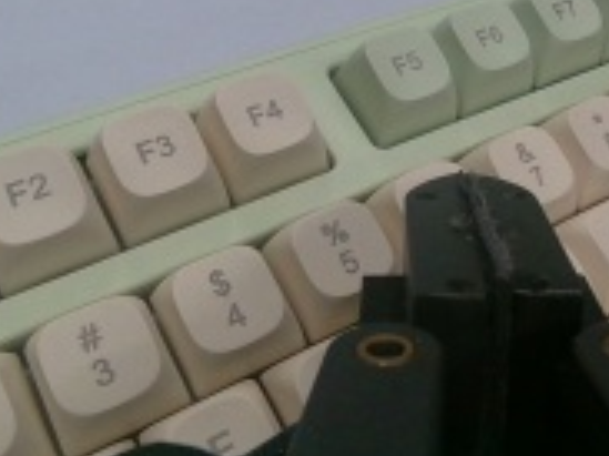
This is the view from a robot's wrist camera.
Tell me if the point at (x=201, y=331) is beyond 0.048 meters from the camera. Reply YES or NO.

YES.

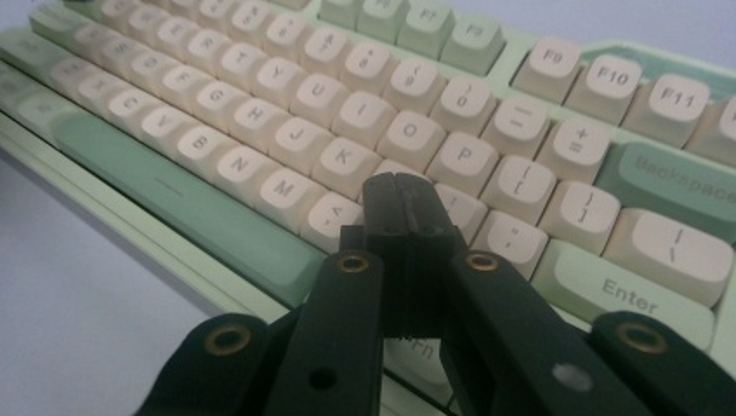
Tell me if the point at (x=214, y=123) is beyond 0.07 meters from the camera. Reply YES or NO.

YES.

